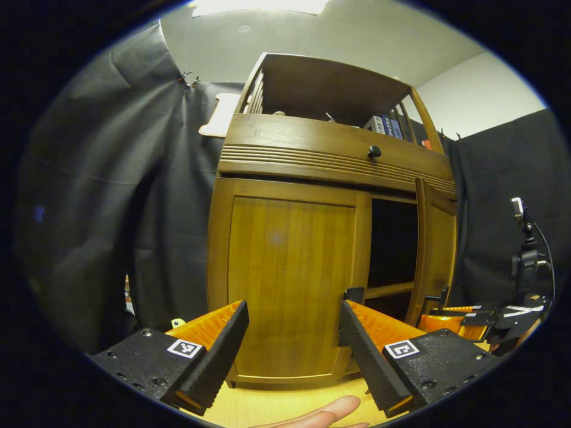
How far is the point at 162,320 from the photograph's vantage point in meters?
0.440

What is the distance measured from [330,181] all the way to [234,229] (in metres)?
0.167

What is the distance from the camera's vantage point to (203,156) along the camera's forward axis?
605 mm

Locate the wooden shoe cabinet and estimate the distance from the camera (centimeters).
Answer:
[326, 160], 28.8 centimeters

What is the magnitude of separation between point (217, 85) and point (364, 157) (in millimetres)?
819

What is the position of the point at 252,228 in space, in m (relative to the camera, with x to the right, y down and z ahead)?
(-0.046, 0.023, 0.262)

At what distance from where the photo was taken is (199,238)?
1.849 ft

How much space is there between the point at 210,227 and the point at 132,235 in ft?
1.310

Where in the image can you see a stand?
(525,261)

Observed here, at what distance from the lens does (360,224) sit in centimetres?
28.5

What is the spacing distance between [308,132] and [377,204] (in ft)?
0.616

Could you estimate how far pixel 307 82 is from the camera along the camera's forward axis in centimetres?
50.0

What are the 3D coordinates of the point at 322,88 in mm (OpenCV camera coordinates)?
(123, -503, 521)

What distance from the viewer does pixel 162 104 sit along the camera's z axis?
47.3 cm

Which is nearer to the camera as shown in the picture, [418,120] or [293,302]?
[293,302]

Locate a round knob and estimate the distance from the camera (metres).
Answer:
[374,151], 0.285 metres

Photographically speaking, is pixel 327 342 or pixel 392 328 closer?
pixel 392 328

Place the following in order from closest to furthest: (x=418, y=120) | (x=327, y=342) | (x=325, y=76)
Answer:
(x=327, y=342)
(x=325, y=76)
(x=418, y=120)

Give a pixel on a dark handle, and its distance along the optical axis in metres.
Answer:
[354, 295], 0.244 metres

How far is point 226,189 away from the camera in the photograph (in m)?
0.262

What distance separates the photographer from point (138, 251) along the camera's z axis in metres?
0.440
